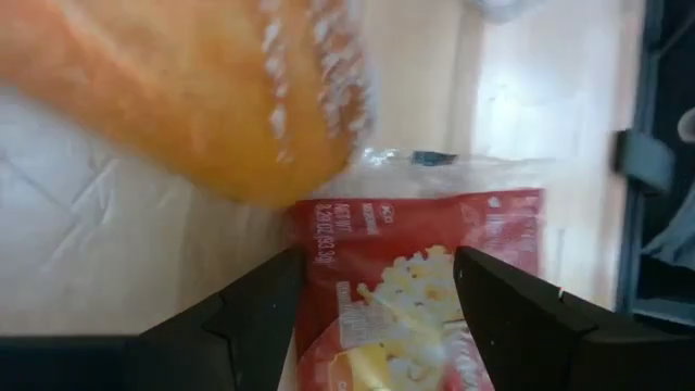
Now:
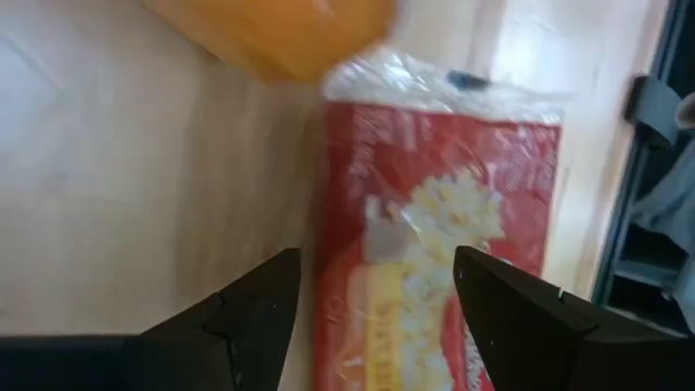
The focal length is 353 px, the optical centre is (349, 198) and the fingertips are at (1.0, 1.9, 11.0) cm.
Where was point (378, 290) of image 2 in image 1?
[361, 374]
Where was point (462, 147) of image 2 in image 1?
[429, 224]
